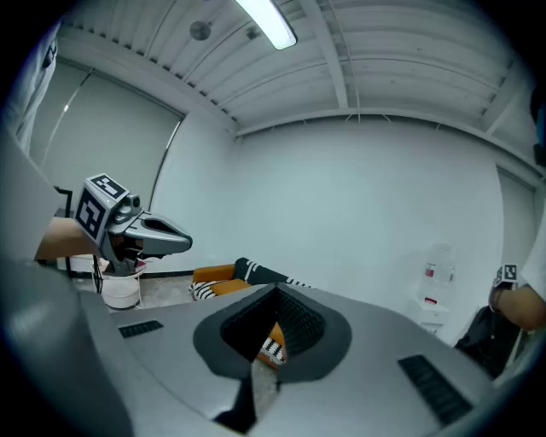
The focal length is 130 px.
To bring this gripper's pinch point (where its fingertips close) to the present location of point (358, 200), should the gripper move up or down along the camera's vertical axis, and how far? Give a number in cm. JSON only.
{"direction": "up", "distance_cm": 25.1}

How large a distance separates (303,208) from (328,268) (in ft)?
2.221

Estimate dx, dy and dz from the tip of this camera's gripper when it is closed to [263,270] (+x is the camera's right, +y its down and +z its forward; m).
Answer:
(-0.139, 0.536, 1.364)

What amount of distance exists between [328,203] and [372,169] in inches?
23.13

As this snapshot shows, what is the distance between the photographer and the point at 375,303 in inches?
33.44

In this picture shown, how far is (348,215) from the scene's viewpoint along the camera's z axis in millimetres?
1142

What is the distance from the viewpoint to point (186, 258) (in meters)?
1.804

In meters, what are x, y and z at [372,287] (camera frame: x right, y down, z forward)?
(0.854, 0.587, 0.903)

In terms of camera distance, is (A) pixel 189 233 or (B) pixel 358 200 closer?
(B) pixel 358 200

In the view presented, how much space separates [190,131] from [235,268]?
224.1 centimetres

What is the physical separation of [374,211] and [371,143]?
77.2 cm

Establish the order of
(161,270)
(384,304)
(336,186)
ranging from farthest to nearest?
1. (161,270)
2. (336,186)
3. (384,304)

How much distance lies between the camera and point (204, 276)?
1.243m

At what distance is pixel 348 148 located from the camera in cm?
123.3

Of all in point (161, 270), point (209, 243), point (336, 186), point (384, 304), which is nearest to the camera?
point (384, 304)

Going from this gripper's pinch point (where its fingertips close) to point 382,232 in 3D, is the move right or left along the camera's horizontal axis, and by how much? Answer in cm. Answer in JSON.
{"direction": "right", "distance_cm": 95.9}

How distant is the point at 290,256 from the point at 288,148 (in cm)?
143.7

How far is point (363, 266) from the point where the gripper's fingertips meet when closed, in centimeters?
123.8

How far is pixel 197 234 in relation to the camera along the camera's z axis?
6.395 ft

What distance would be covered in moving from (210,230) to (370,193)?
236.7cm

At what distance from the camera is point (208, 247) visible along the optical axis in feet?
6.968

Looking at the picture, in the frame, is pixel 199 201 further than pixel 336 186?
Yes

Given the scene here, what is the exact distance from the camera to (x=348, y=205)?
1156 mm

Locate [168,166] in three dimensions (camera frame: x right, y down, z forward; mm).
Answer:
(-1553, -794, 1471)

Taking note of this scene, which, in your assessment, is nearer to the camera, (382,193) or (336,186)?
(382,193)

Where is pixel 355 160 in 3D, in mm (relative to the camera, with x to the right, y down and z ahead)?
(853, -639, 1176)

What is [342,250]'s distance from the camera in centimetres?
111.5
